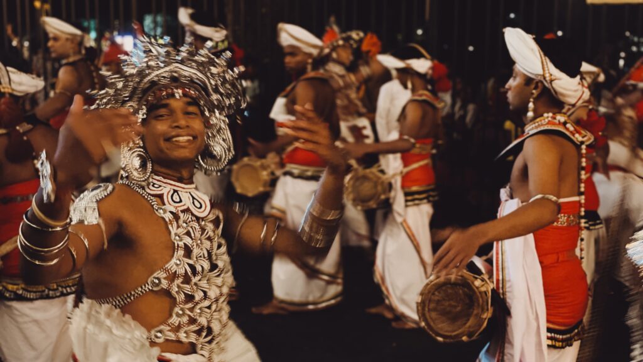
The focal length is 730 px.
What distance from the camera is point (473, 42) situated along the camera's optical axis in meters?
10.1

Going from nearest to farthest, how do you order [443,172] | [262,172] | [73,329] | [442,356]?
[73,329] → [442,356] → [262,172] → [443,172]

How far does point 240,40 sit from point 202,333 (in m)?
6.87

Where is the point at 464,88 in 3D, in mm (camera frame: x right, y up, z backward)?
(1741, 1121, -8914)

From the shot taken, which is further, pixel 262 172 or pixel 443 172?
pixel 443 172

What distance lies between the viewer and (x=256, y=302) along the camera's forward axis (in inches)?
257

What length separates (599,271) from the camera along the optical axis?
2.92 m

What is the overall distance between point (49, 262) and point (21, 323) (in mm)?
2285

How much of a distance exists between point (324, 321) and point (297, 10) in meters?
3.90

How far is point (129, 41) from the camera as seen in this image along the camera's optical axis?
13.0 m

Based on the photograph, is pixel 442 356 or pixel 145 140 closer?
pixel 145 140

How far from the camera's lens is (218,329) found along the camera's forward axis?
2.60 meters

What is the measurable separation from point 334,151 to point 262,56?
664 cm

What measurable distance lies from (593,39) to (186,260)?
10.4m

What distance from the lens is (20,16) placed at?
8812 millimetres

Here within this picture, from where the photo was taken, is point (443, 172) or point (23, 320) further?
point (443, 172)

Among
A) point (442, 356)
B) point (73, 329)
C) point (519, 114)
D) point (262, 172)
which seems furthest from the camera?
point (262, 172)

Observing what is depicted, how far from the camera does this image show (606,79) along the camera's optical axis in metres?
7.28

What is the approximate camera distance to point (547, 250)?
11.1 feet

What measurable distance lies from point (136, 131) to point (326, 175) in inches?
29.7

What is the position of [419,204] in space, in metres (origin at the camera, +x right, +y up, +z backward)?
(0.81, -0.20, -6.06)

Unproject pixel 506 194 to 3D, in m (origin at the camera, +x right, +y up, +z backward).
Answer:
(0.89, -0.07, -3.53)

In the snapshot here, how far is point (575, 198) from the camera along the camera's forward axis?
135 inches
